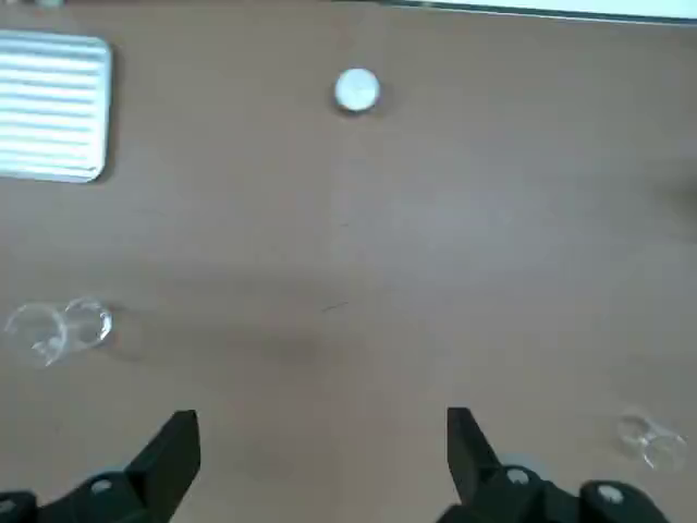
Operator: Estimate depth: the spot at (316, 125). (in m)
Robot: 0.577
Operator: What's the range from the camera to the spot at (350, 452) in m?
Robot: 0.589
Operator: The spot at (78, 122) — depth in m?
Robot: 0.597
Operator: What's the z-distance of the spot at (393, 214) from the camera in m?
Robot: 0.574
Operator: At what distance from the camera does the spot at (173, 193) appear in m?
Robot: 0.594
